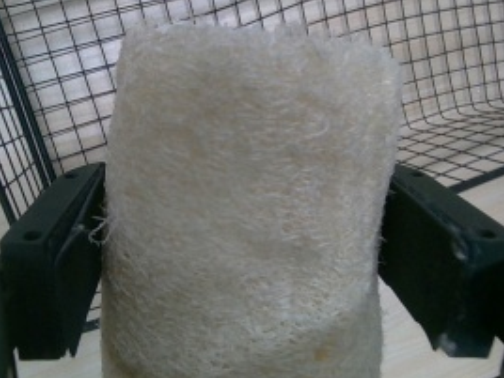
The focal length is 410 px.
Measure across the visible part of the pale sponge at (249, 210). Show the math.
True size: about 5.4 cm
Opposite edges: (108, 205), (380, 216)
Size in the image = sqrt((380 - 108)^2 + (216 - 205)^2) = 272 px
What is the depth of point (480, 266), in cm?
6.5
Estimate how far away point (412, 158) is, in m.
0.267
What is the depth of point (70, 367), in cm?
23.2
